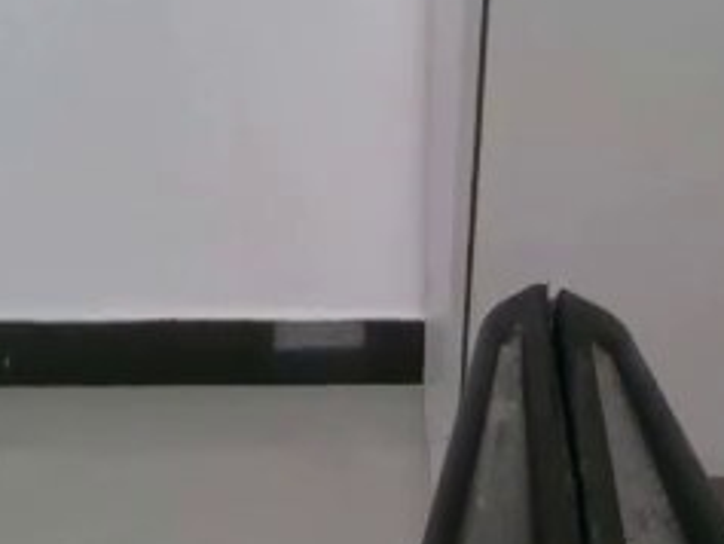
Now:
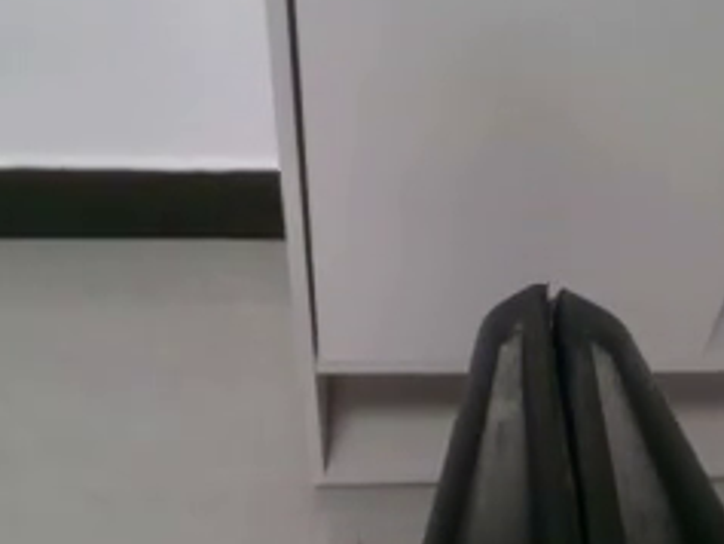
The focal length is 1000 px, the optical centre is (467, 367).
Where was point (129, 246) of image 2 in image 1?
[263, 387]
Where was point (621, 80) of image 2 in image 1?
out of view
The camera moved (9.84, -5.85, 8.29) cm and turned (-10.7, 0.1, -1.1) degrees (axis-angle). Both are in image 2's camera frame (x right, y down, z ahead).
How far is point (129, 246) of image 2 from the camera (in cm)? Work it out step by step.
Same point in image 1: (263, 387)
Lens distortion: small
With the camera's turn undone = (263, 387) rotated by (10.7, -0.1, 1.1) degrees = (260, 195)
Disparity in x = 260 - 129 = 131 px
Pixels from centre = 260 - 467 = -207 px
Depth = (focal length * move right - pixels from centre * move ahead) / disparity = (1000 * 9.84 - (-207) * 8.29) / 131 = (9840 - (-1716.03)) / 131 = 11556.03 / 131 = 88.2 cm
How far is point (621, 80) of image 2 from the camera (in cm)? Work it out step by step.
Same point in image 1: out of view, so can't triangulate
Depth ~ 51.3 cm
